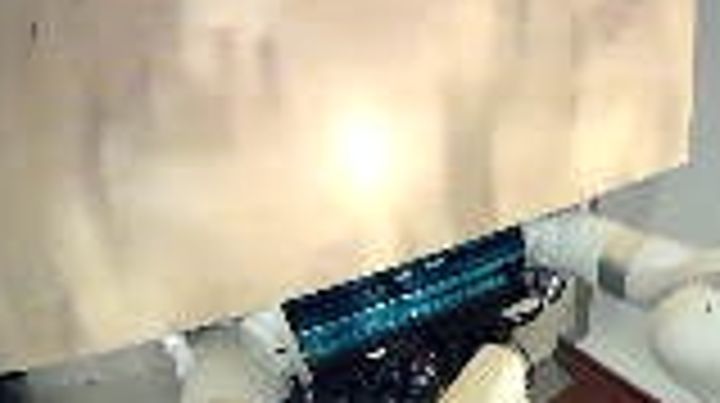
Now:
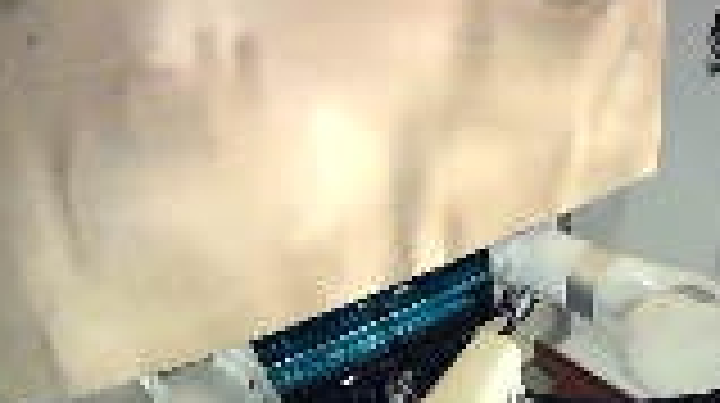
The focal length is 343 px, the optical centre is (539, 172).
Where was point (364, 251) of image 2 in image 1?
[404, 218]
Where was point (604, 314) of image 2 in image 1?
[635, 301]
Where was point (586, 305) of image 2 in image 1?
[618, 285]
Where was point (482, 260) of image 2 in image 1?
[514, 238]
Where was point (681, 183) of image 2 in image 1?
[707, 180]
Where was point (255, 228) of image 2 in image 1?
[299, 188]
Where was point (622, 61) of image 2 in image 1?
[655, 49]
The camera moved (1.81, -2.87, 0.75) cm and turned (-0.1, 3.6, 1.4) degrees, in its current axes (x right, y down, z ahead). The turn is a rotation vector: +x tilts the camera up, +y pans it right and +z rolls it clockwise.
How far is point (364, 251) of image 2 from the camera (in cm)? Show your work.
Match in image 1: (404, 218)
Lens distortion: too large to triangulate
Estimated depth ≈ 30.2 cm
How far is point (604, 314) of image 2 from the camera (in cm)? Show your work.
Match in image 1: (635, 301)
Lens distortion: too large to triangulate
Estimated depth ≈ 37.5 cm
